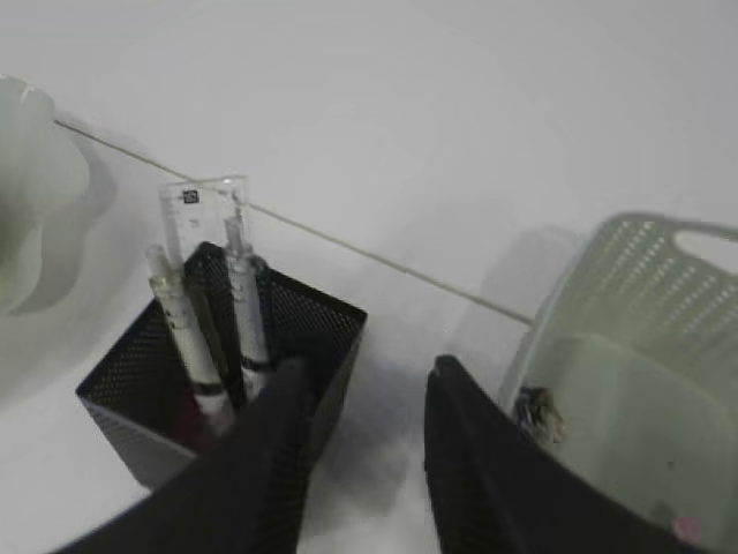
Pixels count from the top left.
If you stretched a string from the ruler seen at (203, 211) straight to the spot at (540, 421), how long would it be? Use inches.
Answer:
7.4
The ruler seen at (203, 211) — depth? Use inches.
Answer:
8.1
If you measured from the camera, how much farther would the spot at (721, 286) be than the spot at (276, 442)? Use inches.
Answer:
8.3
The spot at (540, 421) further away than the spot at (305, 376)?
Answer:
Yes.
Taking depth into account, what's the distance between the spot at (276, 442) and the spot at (688, 75)? Use inches.
Answer:
22.5
What's the front-to-back distance from the spot at (233, 313) to the spot at (688, 75), relative to the camera? Use inches.
Answer:
11.9
What is the distance between the spot at (305, 376) and the spot at (560, 80), measured point to point? Use inches.
Answer:
18.2
Compute the depth of the spot at (560, 80) in camera coordinates. Use inches.
Answer:
19.6
